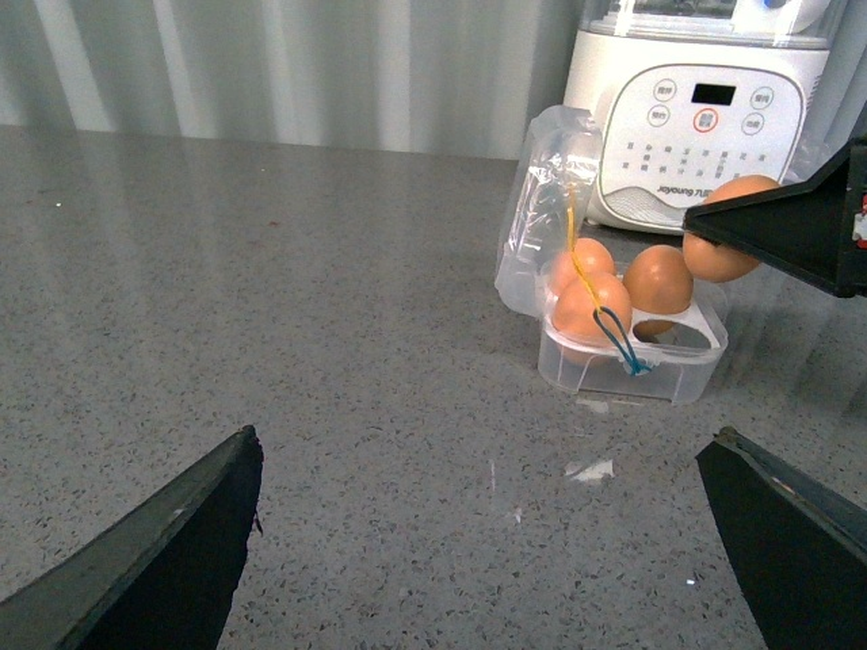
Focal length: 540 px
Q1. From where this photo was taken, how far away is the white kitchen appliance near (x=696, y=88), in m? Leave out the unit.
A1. 0.425

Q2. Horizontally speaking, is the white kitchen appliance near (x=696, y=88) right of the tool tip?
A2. Yes.

